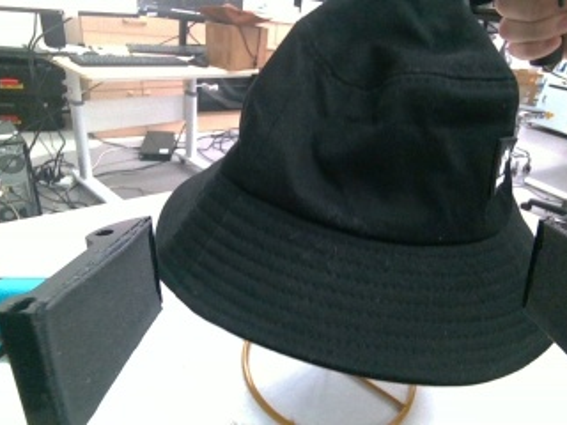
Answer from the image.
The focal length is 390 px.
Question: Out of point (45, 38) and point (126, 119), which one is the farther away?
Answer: point (126, 119)

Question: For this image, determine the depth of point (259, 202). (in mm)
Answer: 191

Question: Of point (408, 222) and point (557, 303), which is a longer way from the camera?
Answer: point (408, 222)

